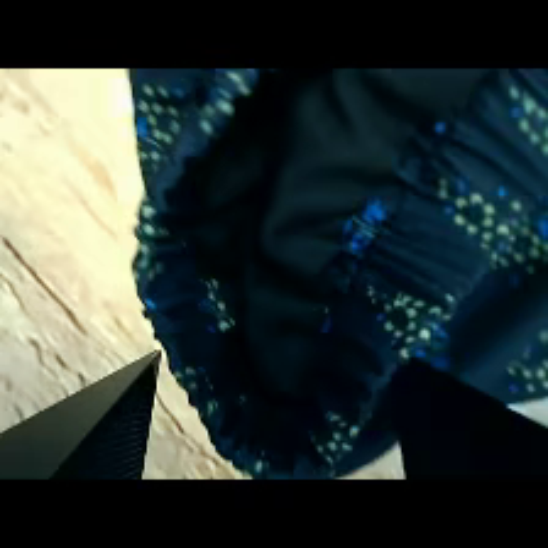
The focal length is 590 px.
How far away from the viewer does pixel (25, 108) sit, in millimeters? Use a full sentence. The z-distance from the camera to pixel (25, 108) is 162 mm.
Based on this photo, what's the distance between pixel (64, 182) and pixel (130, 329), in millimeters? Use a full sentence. From pixel (64, 182) to pixel (130, 329) it is 48 mm.
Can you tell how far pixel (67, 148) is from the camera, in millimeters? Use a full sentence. In this image, the depth of pixel (67, 148) is roughly 165 mm.
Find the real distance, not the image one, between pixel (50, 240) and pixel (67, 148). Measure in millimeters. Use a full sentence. Taking depth into account, pixel (50, 240) and pixel (67, 148) are 28 mm apart.
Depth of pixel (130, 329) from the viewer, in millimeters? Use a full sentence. The z-distance from the camera to pixel (130, 329) is 181 mm.
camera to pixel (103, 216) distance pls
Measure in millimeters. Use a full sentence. The camera is separated from pixel (103, 216) by 171 mm.
